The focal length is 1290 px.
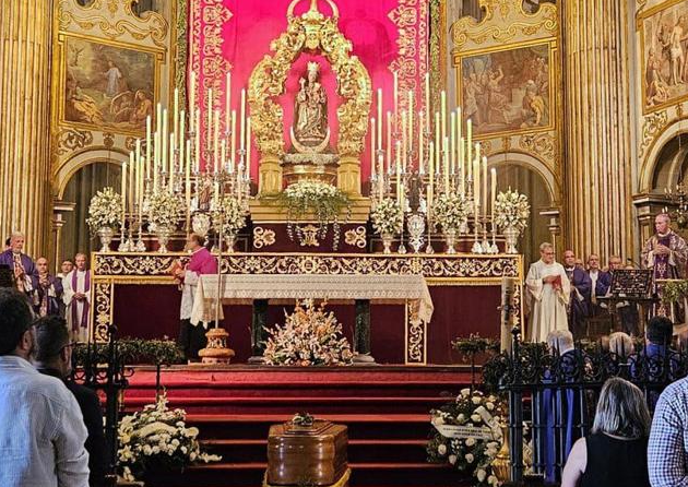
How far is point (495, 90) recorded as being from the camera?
2315 centimetres

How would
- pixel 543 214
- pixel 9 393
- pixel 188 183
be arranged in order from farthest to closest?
pixel 543 214
pixel 188 183
pixel 9 393

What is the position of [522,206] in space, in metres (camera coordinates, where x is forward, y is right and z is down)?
(17.11, 2.36, -0.49)

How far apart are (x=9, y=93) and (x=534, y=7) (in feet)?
30.6

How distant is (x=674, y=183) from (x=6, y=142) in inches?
421

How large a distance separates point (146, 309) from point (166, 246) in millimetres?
1178

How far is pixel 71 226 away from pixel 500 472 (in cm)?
1730

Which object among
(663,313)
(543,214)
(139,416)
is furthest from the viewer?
(543,214)

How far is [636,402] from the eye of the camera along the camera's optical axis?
15.9 ft

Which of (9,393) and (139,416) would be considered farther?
(139,416)

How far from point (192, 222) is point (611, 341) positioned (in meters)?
10.00

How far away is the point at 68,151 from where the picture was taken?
2231cm

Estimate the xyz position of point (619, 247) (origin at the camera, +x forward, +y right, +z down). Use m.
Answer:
(20.36, 4.33, 0.06)

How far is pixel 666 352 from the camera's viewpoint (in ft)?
20.7

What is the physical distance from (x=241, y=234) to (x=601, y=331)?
5442 millimetres

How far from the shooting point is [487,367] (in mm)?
9043

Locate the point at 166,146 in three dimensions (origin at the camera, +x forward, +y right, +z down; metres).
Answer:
(21.02, -2.89, -1.57)

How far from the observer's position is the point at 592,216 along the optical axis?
20.8 meters

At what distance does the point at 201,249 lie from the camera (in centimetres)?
1535

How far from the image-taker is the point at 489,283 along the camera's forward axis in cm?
1593

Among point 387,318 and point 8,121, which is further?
point 8,121

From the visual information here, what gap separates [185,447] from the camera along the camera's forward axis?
33.7 ft
